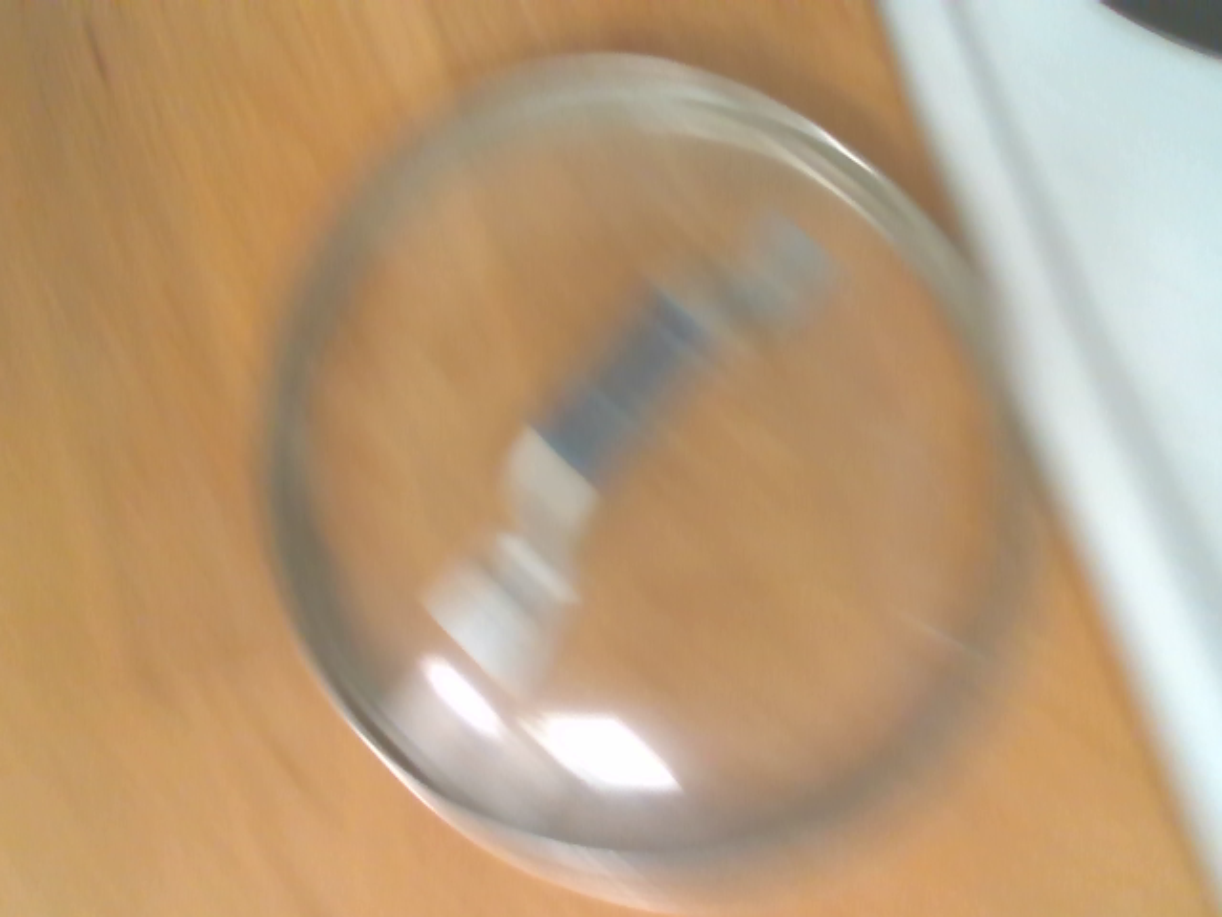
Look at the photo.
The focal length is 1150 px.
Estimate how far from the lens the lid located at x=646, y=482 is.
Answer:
Maybe 31.0 cm.
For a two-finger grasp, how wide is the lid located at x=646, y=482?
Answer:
19.5 cm, roughly.
